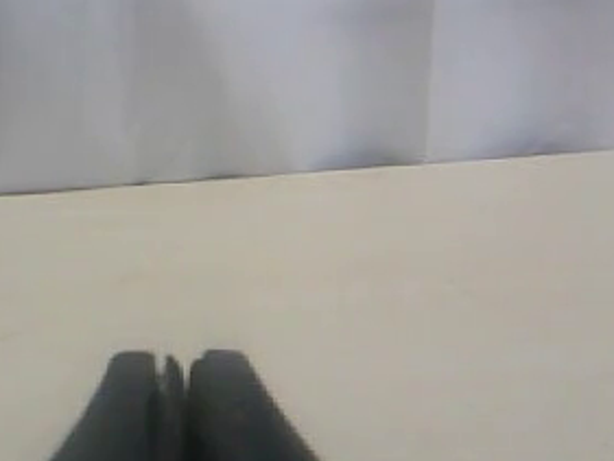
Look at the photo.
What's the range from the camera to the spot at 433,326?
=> 0.544 m.
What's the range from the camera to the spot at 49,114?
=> 0.679 m.
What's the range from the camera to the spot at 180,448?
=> 0.102 m.
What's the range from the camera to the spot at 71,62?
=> 0.665 m.
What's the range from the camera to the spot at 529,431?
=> 0.470 m.
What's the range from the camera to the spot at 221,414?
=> 0.100 m.
